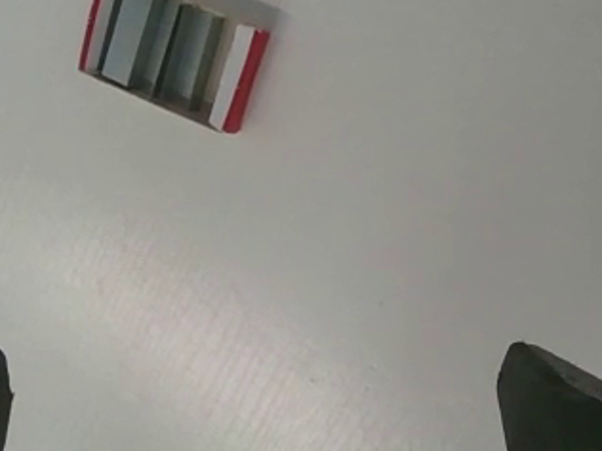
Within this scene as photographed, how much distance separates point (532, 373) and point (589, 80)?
0.457ft

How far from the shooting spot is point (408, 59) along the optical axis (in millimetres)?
267

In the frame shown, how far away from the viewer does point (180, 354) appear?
315 mm

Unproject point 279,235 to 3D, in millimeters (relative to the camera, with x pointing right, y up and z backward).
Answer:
(-8, -4, -292)

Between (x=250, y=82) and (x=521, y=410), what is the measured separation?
0.177 m

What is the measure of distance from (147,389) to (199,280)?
53 millimetres

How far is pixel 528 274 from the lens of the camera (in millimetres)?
260

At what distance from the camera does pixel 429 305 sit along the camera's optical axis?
10.76 inches

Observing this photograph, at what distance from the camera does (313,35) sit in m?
0.278

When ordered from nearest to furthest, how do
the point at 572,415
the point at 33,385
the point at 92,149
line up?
the point at 572,415 → the point at 92,149 → the point at 33,385

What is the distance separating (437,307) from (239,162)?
0.087m

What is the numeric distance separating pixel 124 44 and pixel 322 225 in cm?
9.8

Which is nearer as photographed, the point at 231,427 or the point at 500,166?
the point at 500,166

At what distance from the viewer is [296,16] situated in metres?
0.280

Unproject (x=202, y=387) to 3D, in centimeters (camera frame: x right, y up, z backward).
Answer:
(-3.8, -6.3, -31.2)

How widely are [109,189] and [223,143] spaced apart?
54mm

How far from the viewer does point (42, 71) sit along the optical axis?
32.5 centimetres

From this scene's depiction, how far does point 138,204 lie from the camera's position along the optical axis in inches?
12.37

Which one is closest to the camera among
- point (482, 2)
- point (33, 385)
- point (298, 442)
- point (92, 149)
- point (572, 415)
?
point (572, 415)

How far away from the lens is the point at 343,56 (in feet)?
0.903

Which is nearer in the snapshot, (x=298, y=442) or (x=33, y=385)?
(x=298, y=442)

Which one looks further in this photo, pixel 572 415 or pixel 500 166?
pixel 500 166

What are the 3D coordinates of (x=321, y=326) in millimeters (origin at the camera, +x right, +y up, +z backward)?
(7, -36, -290)
